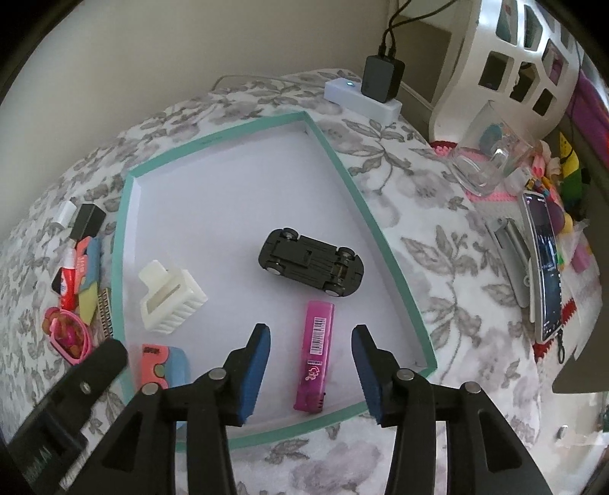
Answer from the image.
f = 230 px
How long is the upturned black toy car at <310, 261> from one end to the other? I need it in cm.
Approximately 7.5 cm
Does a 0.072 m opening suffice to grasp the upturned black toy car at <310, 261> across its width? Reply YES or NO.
YES
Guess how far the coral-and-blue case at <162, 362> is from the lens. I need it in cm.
Approximately 13.7 cm
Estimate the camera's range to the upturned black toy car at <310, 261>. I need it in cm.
Approximately 16.2 cm
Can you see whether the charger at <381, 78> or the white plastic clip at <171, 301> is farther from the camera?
The charger
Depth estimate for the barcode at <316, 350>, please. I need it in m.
Approximately 0.152 m
